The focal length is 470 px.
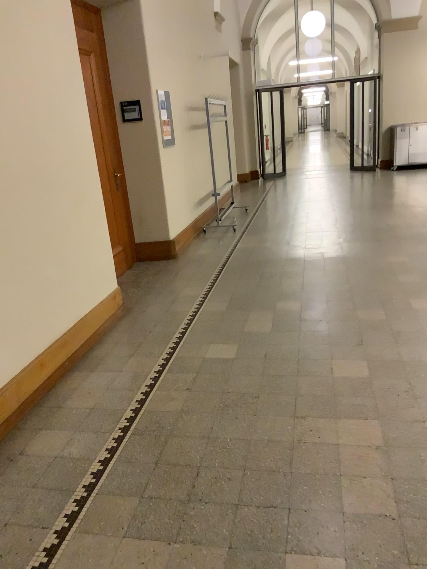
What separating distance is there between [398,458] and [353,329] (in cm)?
132

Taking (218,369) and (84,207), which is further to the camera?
(84,207)

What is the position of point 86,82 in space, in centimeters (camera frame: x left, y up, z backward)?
(98, 153, -369)

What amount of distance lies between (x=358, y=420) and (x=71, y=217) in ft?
7.21

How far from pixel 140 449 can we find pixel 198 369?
0.78 metres

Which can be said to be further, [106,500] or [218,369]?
[218,369]

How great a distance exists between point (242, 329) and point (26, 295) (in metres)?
1.49

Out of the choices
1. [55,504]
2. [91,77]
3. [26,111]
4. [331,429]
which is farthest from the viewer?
[91,77]

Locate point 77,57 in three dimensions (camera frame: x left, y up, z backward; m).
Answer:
(0.96, 1.57, -3.37)

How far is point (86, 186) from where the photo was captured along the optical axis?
136 inches

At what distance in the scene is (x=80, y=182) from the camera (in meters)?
3.36

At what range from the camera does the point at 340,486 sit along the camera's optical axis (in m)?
1.89

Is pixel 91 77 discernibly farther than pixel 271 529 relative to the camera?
Yes

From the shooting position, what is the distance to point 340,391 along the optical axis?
2.53 m

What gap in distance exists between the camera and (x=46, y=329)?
288 centimetres

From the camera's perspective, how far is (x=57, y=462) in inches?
86.1

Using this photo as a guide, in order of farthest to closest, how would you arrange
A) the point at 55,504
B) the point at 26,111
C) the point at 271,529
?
1. the point at 26,111
2. the point at 55,504
3. the point at 271,529

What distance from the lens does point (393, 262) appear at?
14.8ft

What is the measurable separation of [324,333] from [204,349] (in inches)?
32.4

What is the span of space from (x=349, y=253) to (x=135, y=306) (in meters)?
2.29

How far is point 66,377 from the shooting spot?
2953 mm

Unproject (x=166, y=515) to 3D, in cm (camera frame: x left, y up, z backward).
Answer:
(18, -92, -184)

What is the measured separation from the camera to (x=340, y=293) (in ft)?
12.7
